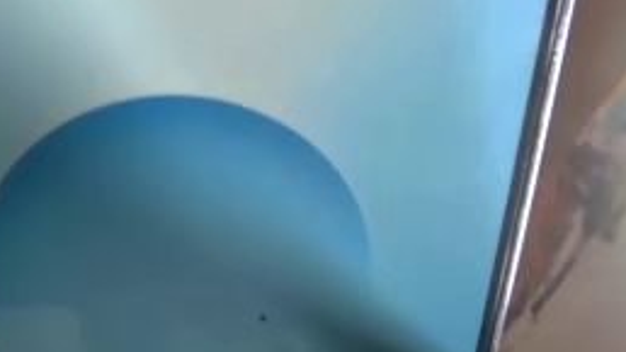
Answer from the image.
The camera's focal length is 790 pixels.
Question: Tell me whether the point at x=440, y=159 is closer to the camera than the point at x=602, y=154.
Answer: yep

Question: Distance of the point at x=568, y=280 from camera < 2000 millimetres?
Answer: nope

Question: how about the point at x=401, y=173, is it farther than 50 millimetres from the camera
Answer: yep

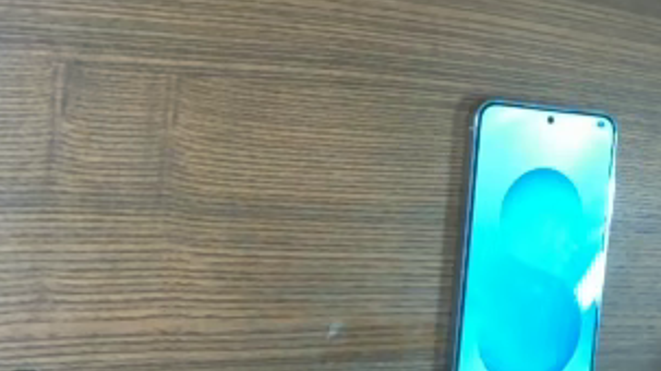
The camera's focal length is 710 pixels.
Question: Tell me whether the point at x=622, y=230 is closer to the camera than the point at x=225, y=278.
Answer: nope

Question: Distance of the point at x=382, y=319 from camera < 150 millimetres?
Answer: nope

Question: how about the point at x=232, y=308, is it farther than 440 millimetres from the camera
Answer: nope

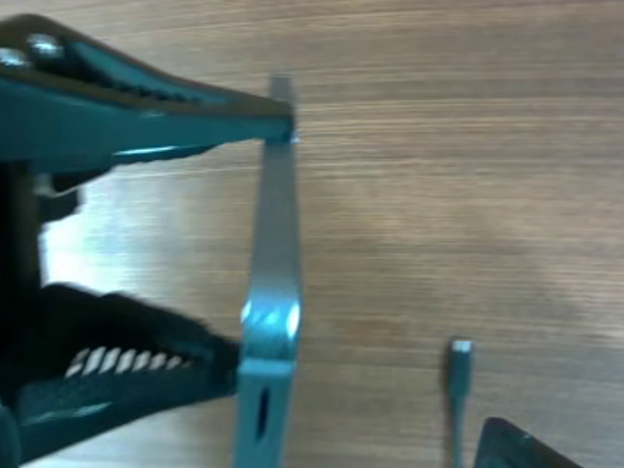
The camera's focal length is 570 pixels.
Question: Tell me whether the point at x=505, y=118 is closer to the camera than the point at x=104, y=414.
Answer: nope

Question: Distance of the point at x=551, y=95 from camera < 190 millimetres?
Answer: nope

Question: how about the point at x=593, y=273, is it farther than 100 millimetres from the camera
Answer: yep

